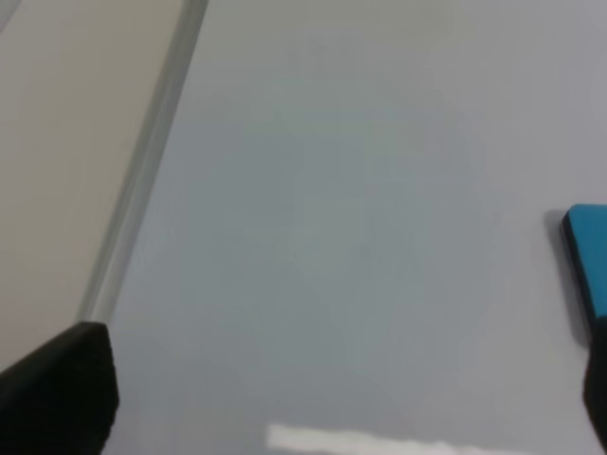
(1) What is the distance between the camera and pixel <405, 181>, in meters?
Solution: 0.425 m
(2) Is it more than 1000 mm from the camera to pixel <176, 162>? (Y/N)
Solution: N
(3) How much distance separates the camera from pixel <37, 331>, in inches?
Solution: 13.4 in
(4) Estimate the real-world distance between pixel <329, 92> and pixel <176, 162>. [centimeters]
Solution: 13.6 cm
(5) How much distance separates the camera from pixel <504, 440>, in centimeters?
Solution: 32.2 cm
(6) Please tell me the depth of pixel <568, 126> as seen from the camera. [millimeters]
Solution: 458 mm
